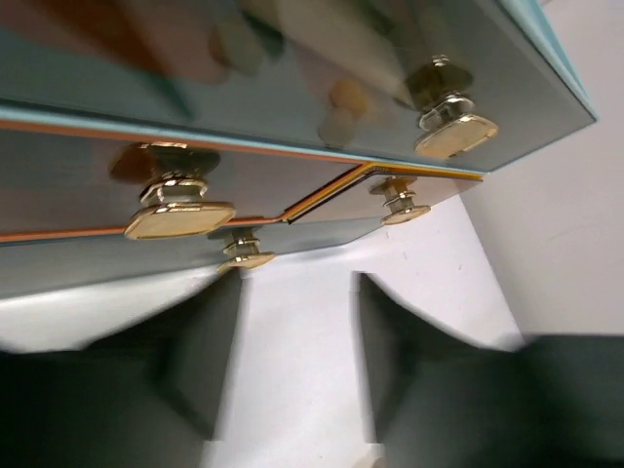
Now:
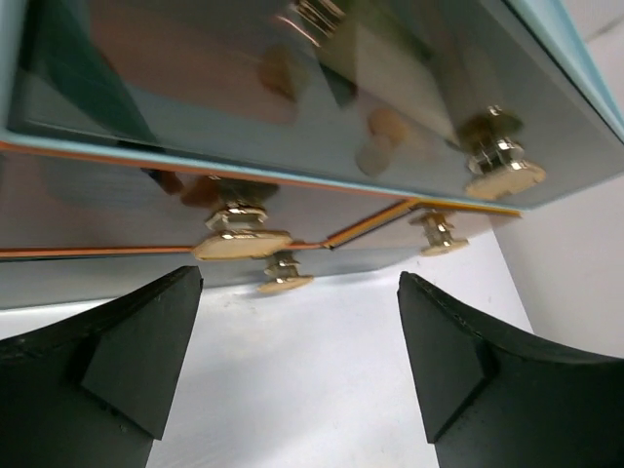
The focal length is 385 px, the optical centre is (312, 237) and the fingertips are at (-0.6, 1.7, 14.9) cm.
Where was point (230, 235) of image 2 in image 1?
[164, 210]
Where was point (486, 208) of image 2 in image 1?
[445, 171]
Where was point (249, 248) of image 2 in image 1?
[191, 224]
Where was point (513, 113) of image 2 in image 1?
[462, 65]
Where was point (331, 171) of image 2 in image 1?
[280, 135]
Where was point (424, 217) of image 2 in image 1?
[385, 185]
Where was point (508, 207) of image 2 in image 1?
[469, 170]
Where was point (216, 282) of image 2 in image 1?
[174, 265]
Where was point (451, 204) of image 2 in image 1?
[407, 167]
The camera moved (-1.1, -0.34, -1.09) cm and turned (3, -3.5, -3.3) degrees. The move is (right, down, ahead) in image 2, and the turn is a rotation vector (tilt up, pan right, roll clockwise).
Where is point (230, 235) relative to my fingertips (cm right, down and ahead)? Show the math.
Match in image 1: (164, 210)
Lens distortion: small
With the camera's turn undone = (164, 210) rotated by (-3, 3.5, 3.3) degrees = (192, 223)
Parallax in x = 192 - 230 = -38 px
Pixels from centre = 192 - 312 = -120 px
Depth = (focal length · move right - pixels from centre · move ahead) / parallax = (385 · (-1.1) - (-120) · (-1.09)) / (-38) = (-423.5 - 130.8) / (-38) = -554.3 / (-38) = 14.6 cm
Right of the camera = (x - centre x) · depth / focal length = (230 - 312) · 14.6 / 385 = -3.1 cm
Down from the camera = (y - centre y) · depth / focal length = (235 - 237) · 14.6 / 385 = -0.1 cm
From the fingertips = (right, down, depth) - fingertips = (-3.1, -0.1, 14.6) - (-0.6, 1.7, 14.9) = (-2.5, -1.8, -0.3) cm
Between the fingers? maybe
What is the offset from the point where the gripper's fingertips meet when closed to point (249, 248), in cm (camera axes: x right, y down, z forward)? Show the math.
Match in image 1: (191, 224)
Lens distortion: small
With the camera's turn undone = (191, 224) rotated by (-3, 3.5, 3.3) degrees = (217, 238)
Parallax in x = 217 - 249 = -32 px
Pixels from centre = 217 - 312 = -95 px
Depth = (focal length · move right - pixels from centre · move ahead) / parallax = (385 · (-1.1) - (-95) · (-1.09)) / (-32) = (-423.5 - 103.55) / (-32) = -527.05 / (-32) = 16.5 cm
Right of the camera = (x - centre x) · depth / focal length = (249 - 312) · 16.5 / 385 = -2.7 cm
Down from the camera = (y - centre y) · depth / focal length = (248 - 237) · 16.5 / 385 = 0.5 cm
From the fingertips = (right, down, depth) - fingertips = (-2.7, 0.5, 16.5) - (-0.6, 1.7, 14.9) = (-2.1, -1.2, 1.6) cm
Between the fingers? no
